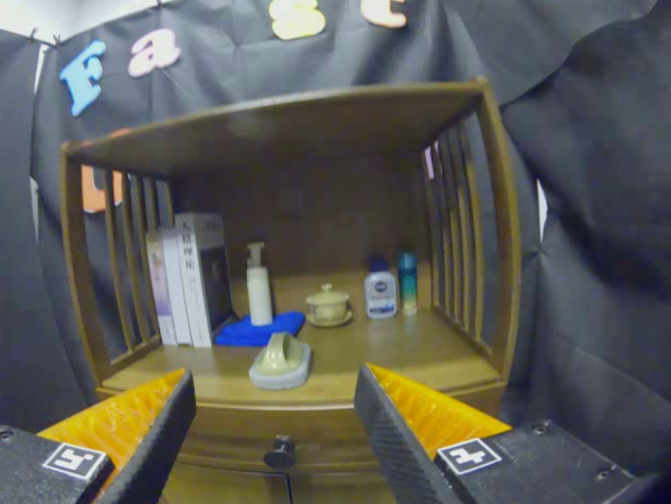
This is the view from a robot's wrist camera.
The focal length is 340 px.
Q: which of the point at column 334, row 352 and the dark round knob @ column 279, row 453 does the camera see from farther away
Tell me briefly.
A: The farther one is the point at column 334, row 352.
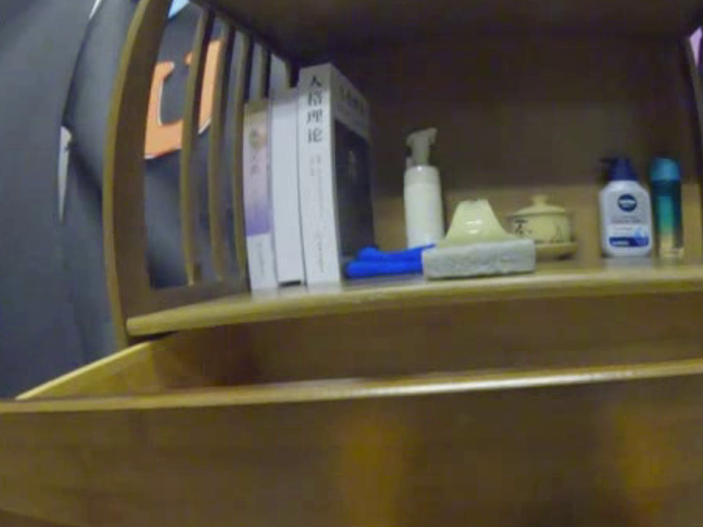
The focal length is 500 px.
Q: which of the point at column 646, row 113 and the point at column 102, row 434 does the camera see from farther away
Tell me briefly.
A: The farther one is the point at column 646, row 113.
